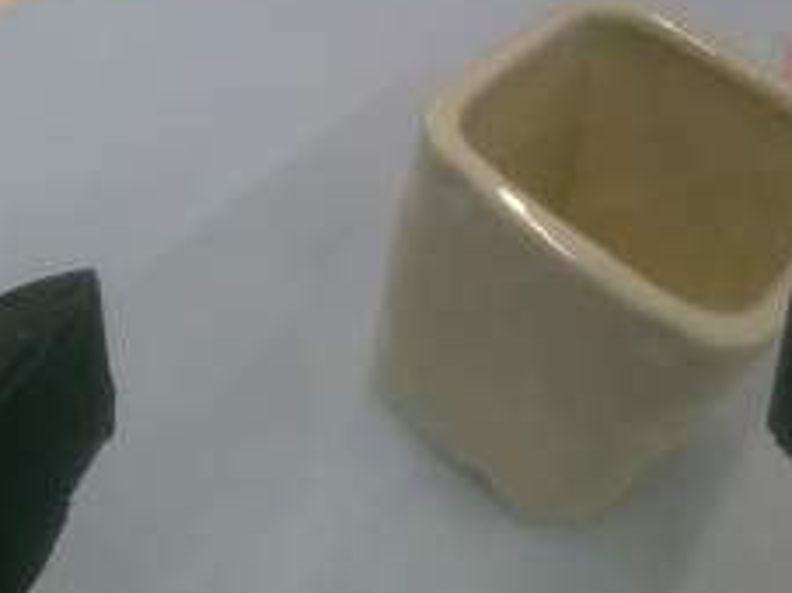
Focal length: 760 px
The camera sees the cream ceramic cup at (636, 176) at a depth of 0.21 m.
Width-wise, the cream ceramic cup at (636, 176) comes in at 0.07 m.
